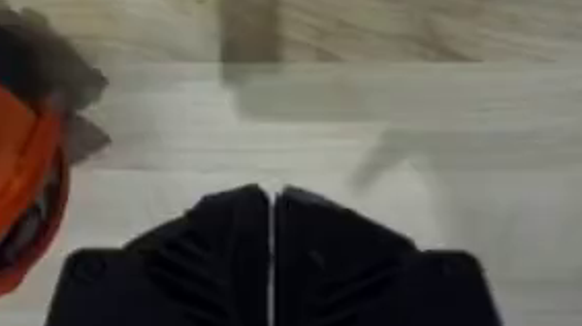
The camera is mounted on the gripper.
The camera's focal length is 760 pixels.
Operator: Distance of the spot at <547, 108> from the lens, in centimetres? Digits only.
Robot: 26.2
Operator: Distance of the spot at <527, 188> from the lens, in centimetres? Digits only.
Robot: 28.2
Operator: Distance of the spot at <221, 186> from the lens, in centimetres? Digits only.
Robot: 28.5
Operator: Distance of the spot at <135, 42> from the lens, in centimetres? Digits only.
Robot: 25.2
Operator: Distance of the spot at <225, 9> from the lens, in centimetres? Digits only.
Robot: 24.4
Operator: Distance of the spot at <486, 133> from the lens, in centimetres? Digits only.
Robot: 26.9
